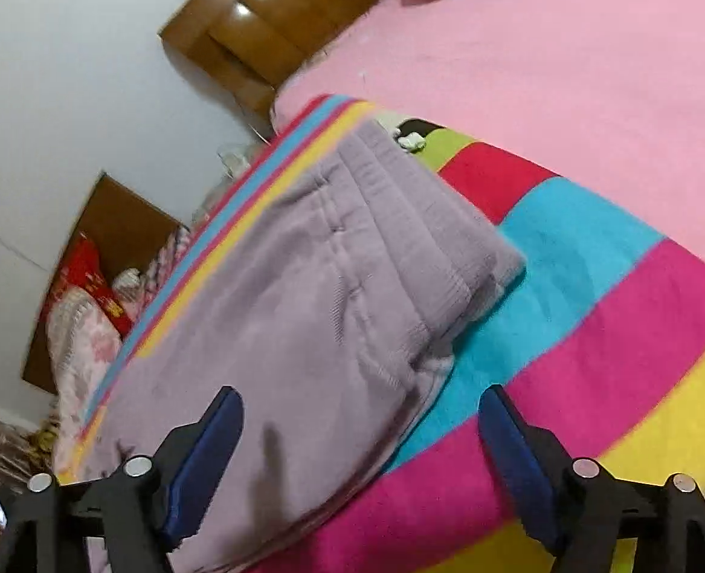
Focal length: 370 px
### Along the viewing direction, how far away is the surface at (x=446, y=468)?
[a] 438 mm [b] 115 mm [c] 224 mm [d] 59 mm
b

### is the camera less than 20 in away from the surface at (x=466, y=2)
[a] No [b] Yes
a

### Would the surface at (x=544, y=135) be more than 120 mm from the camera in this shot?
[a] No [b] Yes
b

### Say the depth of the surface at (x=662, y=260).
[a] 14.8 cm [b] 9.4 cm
b

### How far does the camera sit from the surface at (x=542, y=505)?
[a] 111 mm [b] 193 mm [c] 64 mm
c

